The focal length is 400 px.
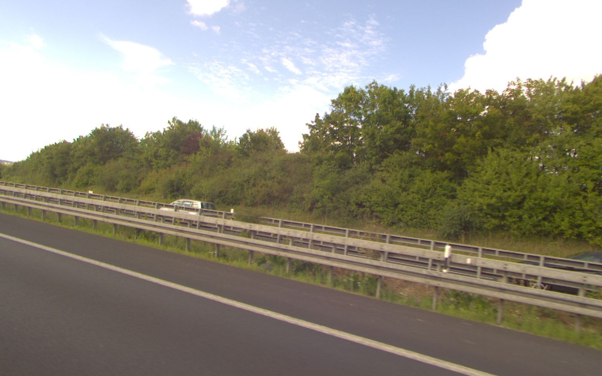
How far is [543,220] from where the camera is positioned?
27.0 m

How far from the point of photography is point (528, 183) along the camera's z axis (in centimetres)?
2598

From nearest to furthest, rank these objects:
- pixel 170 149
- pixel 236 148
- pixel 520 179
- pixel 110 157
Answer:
pixel 520 179
pixel 236 148
pixel 170 149
pixel 110 157

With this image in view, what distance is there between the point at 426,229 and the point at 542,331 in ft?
77.4

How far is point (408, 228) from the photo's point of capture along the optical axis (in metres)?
31.2

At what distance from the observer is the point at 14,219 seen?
16.0 meters

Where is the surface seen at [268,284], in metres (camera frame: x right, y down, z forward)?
(-0.70, 2.02, 8.62)

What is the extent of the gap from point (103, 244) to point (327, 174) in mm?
25831

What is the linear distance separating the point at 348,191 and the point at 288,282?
2688 centimetres

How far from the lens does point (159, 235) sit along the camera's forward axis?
16082mm

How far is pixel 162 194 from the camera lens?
51.6 meters

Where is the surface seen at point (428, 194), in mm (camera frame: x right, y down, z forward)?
(9968, 503, 31323)

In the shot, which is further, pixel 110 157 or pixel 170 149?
pixel 110 157

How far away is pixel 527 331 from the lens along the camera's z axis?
23.8ft

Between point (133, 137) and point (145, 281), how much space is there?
68.8 m

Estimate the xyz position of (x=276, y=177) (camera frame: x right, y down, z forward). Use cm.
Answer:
(-254, -104, 4227)

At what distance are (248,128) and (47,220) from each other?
34.3 metres

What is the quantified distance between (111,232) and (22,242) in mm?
5524

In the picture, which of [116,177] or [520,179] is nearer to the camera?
[520,179]

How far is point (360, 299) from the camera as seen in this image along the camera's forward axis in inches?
323

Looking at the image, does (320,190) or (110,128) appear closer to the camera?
(320,190)

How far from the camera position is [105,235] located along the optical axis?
562 inches

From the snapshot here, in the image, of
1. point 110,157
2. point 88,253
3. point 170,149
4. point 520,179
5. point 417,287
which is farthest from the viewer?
point 110,157
